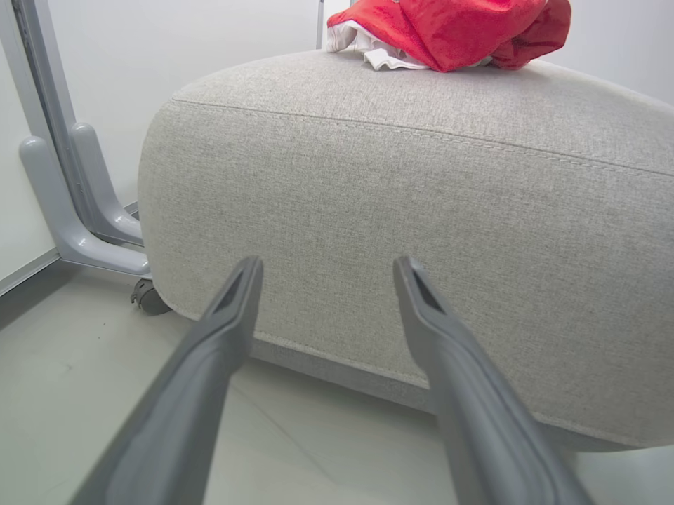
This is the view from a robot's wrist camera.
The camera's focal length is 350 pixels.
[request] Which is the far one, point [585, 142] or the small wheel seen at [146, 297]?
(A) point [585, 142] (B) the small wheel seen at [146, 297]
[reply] B
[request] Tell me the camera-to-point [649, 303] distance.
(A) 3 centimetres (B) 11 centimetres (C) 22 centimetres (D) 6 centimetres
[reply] C
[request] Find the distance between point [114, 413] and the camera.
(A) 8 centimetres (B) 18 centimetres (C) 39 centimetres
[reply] C
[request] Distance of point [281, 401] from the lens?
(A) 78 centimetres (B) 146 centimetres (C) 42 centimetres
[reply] C
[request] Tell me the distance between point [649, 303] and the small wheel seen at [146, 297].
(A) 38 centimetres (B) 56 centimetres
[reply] B
